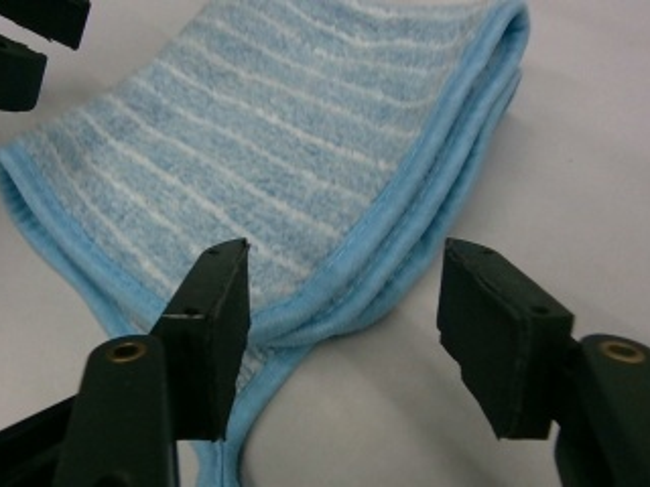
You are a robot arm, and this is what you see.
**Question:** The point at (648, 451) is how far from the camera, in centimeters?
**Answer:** Roughly 5.0 cm.

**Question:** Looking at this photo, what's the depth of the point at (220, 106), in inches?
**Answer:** Roughly 6.6 in.

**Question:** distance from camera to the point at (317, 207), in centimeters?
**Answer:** Roughly 13.4 cm.

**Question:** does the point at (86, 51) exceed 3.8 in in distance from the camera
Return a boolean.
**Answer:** True

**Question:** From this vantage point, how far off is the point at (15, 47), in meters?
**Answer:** Roughly 0.136 m.

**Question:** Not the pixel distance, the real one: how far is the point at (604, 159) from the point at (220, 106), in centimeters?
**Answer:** Roughly 14.1 cm.

